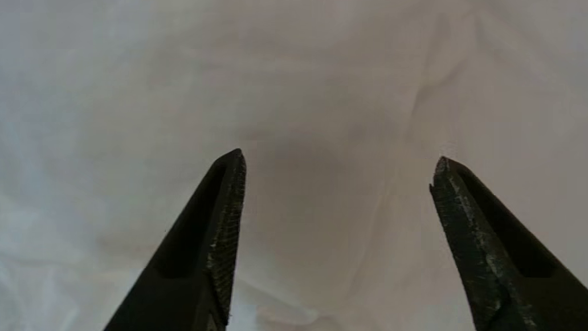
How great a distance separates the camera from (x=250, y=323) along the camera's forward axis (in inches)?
9.12

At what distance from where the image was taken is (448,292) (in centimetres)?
21.5

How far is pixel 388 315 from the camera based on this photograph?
219 mm

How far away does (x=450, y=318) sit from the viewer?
0.695 ft

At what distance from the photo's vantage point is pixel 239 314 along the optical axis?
233 mm

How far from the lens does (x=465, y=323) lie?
21.0 centimetres
